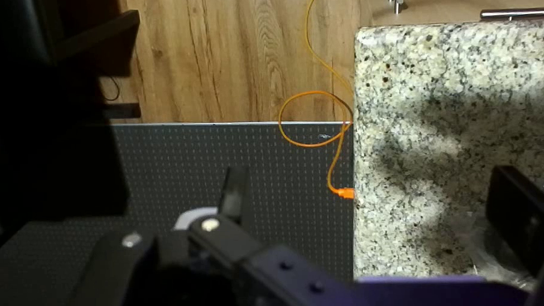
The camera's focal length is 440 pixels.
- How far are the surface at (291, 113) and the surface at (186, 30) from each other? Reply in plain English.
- approx 0.44 m
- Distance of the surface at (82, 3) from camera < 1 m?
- No
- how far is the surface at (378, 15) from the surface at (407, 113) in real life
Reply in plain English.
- Close to 0.13 m.
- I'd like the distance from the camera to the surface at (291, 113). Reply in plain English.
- It's roughly 1.52 m from the lens.
